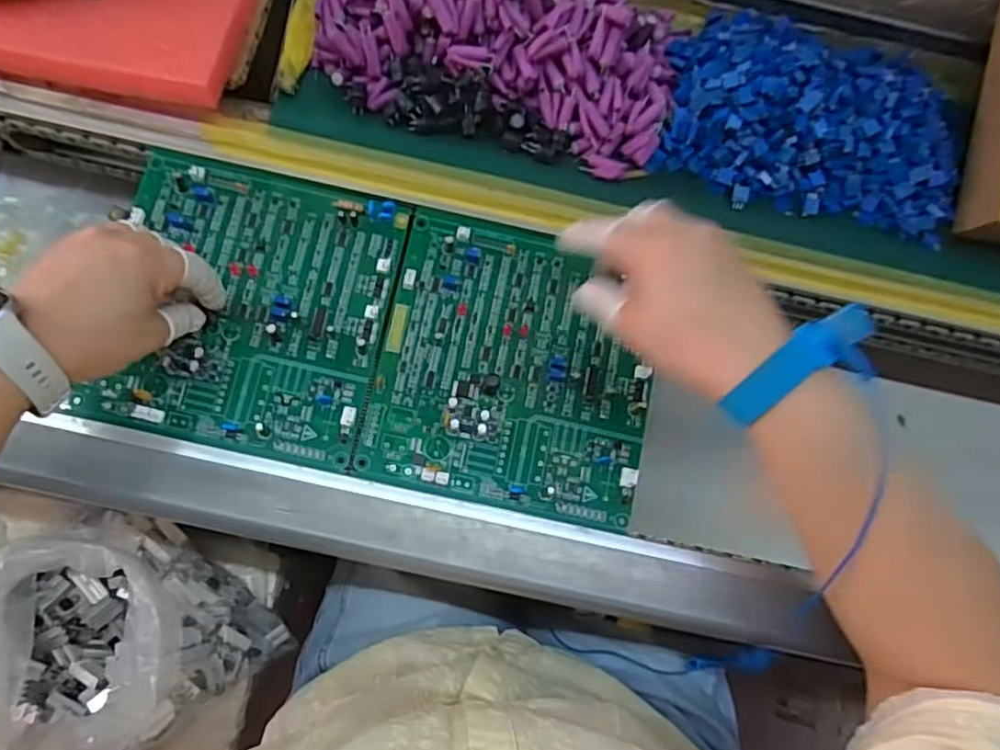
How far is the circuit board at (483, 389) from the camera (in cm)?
42.2
